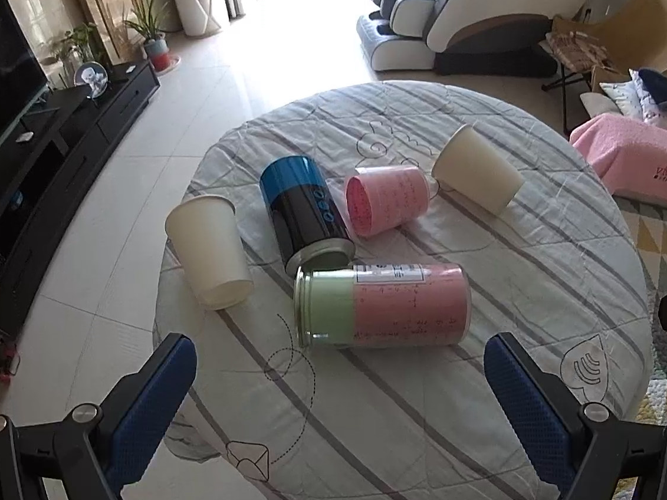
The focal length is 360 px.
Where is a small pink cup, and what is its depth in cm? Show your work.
Pixel: (383, 197)
Edge pixels: (386, 166), (390, 228)
Size in the image = sqrt((390 - 386)**2 + (228 - 166)**2) = 62 px
Physical size ~ 5.9 cm
Distance from the camera = focal length * physical size / size in the image = 360 * 5.9 / 62 = 34.3 cm
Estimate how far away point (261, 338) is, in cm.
30.8
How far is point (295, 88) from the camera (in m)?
1.748
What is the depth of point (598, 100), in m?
1.060
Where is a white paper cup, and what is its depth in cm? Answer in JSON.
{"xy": [199, 226], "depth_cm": 30.5}
